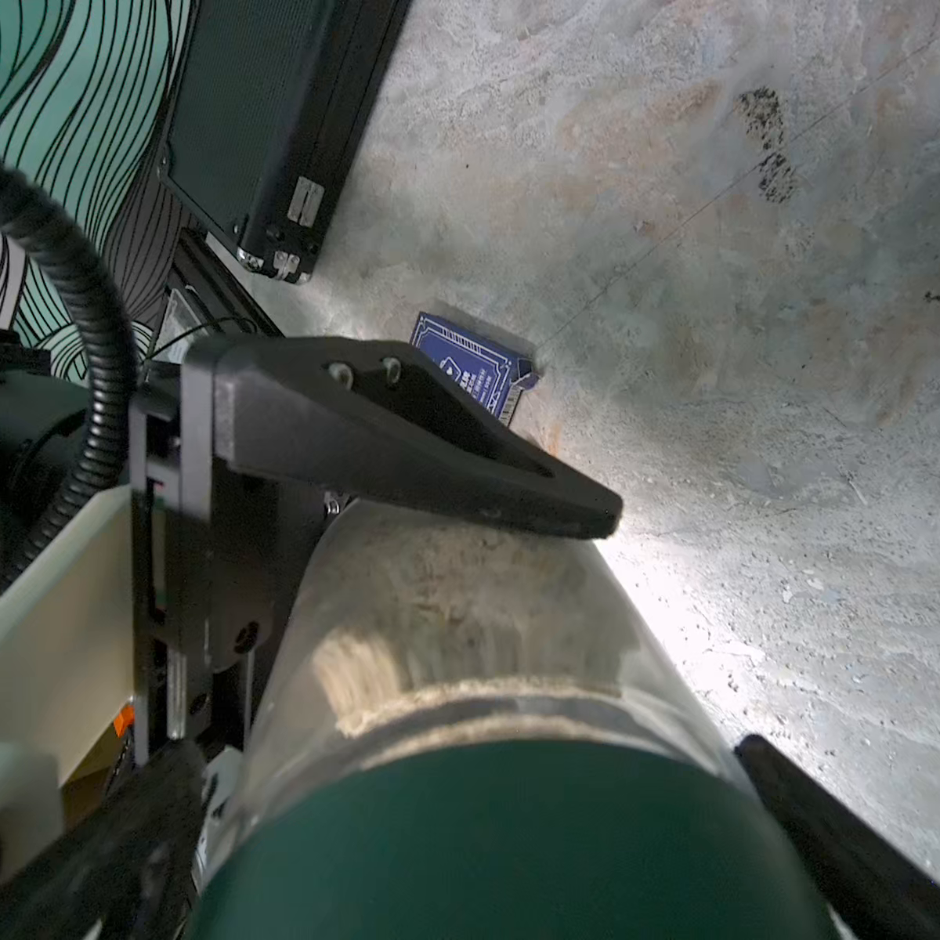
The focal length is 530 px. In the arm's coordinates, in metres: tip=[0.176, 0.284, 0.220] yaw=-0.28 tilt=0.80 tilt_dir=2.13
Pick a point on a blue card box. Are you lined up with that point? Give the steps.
Blue card box: at (471, 366)
Spot straight below the gripper: (717, 588)
Gap right in the picture ≈ -0.138 m
Gap up in the picture ≈ 0.119 m
Picture right, in the arm's axes = (cos(yaw), sin(yaw)) = (cos(-0.28), sin(-0.28)) = (0.961, -0.276)
Picture up, in the arm's axes = (-sin(yaw), cos(yaw)) = (0.276, 0.961)
Move = gap right × picture right + gap up × picture up = -0.138 × (0.961, -0.276) + 0.119 × (0.276, 0.961) = (-0.100, 0.152) m
New position = tip + move = (0.176, 0.284) + (-0.100, 0.152) = (0.076, 0.436) m
Distance to move = √((-0.100)² + 0.152²) = 0.182 m
Lined up (within 0.02 m)? 0.182 ≥ 0.02, so no
